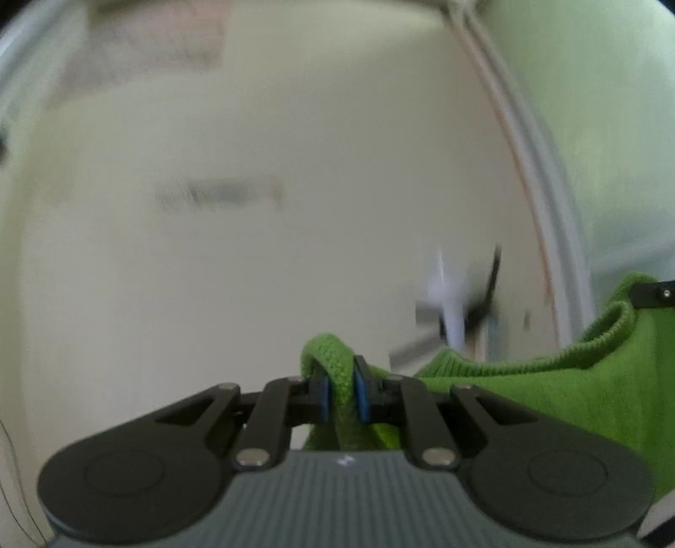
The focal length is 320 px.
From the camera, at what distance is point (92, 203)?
474 mm

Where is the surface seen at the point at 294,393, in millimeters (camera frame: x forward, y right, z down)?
(100, -17, 34)

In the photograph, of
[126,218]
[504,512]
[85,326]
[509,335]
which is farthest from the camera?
[509,335]

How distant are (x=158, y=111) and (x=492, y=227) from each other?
812mm

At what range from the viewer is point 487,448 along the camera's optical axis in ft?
0.19

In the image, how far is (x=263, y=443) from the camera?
0.06 metres

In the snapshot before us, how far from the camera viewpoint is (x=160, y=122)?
0.54m

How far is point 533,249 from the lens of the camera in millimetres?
645

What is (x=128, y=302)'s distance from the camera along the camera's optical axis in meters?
0.46

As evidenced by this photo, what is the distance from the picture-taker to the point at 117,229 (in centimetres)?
47.8

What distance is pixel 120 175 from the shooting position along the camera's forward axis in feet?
1.63

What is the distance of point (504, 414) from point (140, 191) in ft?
2.16

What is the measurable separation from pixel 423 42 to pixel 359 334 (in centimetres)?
95.0

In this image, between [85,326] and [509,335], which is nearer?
[85,326]

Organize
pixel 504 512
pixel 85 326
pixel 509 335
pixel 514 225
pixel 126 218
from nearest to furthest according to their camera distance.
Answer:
pixel 504 512 < pixel 85 326 < pixel 126 218 < pixel 509 335 < pixel 514 225

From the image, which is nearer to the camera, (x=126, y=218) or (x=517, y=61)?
(x=126, y=218)

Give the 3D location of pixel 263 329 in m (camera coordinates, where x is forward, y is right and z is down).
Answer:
(0.499, -0.133, 0.063)

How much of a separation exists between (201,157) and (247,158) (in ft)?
0.32

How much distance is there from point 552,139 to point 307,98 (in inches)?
26.34

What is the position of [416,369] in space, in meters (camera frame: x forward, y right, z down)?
(0.529, 0.126, 0.137)

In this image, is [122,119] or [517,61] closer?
[122,119]

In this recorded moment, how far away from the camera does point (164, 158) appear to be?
524 millimetres

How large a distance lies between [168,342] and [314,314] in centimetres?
25.6
